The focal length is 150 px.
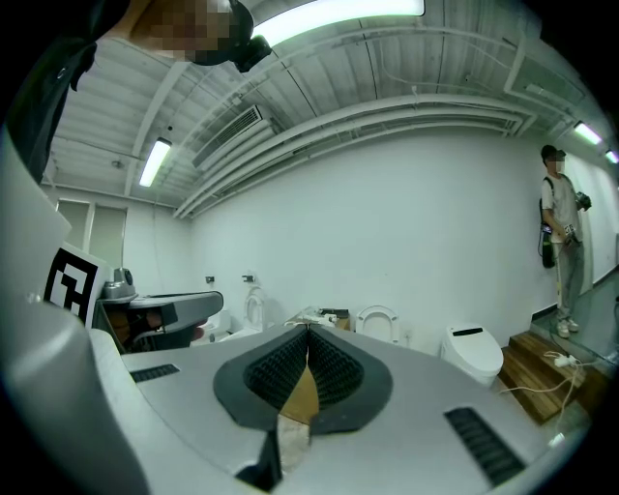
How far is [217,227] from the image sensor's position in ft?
8.41

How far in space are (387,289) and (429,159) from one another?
1493mm

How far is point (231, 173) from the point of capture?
6.302ft

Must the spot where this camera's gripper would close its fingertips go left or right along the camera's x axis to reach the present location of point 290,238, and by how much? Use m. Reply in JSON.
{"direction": "left", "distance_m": 0.234}

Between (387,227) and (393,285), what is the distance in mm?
567

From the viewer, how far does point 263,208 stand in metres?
2.06

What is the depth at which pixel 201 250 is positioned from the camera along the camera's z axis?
276.5 centimetres

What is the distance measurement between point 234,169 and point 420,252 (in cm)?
260.0

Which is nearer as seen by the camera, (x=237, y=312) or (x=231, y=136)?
(x=231, y=136)

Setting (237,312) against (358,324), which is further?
(237,312)

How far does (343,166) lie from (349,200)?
46.7cm

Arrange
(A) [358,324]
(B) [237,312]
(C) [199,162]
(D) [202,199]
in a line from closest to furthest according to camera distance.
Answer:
(A) [358,324] < (C) [199,162] < (B) [237,312] < (D) [202,199]

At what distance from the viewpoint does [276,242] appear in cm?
188.5

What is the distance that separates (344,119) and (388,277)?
5.795 ft

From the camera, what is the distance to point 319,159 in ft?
5.76

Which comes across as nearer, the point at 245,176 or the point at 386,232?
the point at 386,232

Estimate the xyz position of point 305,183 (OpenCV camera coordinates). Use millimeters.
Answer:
(-63, -850, 1805)

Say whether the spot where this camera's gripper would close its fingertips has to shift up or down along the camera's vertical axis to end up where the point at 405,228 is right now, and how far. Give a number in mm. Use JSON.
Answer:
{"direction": "up", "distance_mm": 244}

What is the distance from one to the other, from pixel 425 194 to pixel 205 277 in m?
3.57

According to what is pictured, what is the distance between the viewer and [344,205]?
1548mm

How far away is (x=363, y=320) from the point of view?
44.28 inches

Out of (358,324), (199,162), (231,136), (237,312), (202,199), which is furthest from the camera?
(202,199)

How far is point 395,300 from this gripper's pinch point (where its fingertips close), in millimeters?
1456

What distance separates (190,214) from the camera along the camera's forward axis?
10.018 ft

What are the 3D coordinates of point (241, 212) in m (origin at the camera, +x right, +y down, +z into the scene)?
(-1.152, -0.607, 2.276)

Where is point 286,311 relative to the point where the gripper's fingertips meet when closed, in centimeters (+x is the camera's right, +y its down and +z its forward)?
(-28.0, 73.2, 159.8)

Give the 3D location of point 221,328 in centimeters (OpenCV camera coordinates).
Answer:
(-131.4, 119.5, 182.6)
